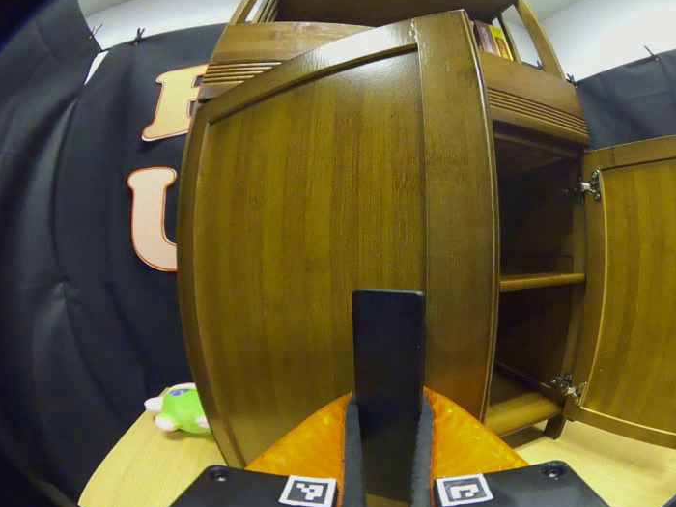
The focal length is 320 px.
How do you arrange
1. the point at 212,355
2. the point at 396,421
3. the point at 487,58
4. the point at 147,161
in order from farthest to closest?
1. the point at 147,161
2. the point at 487,58
3. the point at 212,355
4. the point at 396,421

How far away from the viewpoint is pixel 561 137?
1.107 ft

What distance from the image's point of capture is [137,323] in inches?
29.26

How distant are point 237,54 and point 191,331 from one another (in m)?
0.35

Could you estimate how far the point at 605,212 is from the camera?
0.32 m

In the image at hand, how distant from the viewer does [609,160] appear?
30.2 cm

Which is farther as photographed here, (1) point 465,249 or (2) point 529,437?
(2) point 529,437

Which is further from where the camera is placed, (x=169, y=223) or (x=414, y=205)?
(x=169, y=223)

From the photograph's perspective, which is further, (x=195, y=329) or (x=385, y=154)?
(x=195, y=329)

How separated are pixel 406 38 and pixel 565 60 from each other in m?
1.38

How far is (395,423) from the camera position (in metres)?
0.11

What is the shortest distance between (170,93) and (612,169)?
1084mm

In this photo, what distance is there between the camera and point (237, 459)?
0.910 feet

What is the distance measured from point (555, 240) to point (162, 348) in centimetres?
100.7

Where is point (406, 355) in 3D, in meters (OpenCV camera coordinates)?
(0.026, 0.045, 0.112)

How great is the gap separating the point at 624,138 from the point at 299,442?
132.0 cm

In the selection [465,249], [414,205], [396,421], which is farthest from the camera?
[414,205]

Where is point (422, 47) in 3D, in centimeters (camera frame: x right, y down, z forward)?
(4.5, -14.1, 14.2)

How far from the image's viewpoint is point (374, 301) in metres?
0.12

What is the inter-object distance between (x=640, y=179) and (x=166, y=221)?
0.98 meters

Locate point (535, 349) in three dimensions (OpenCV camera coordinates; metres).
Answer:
(0.387, 0.221, 0.497)

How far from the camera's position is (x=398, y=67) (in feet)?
0.51

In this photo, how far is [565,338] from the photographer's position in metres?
0.41
